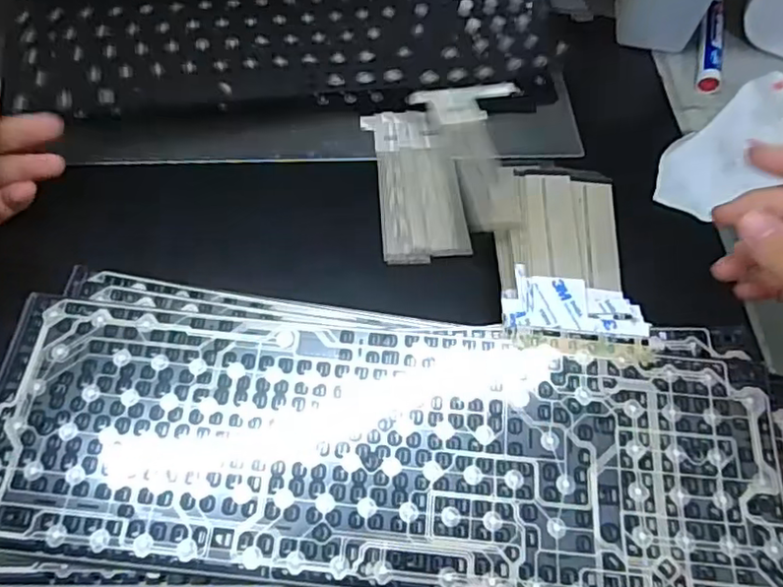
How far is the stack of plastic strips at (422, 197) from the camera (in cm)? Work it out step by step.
Opposite edges: (402, 112), (427, 263)
Real size: about 10.0 cm
Size in pixels = sqrt((427 - 402)^2 + (263 - 112)^2) = 153 px
Focal length: about 610 px
Depth = focal length * real size / size in pixels = 610 * 10.0 / 153 = 39.9 cm
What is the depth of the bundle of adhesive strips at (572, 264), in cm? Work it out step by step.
Opposite edges: (572, 170), (572, 336)
Real size: about 9.3 cm
Size in pixels = 336 - 170 = 166 px
Depth = focal length * real size / size in pixels = 610 * 9.3 / 166 = 34.2 cm
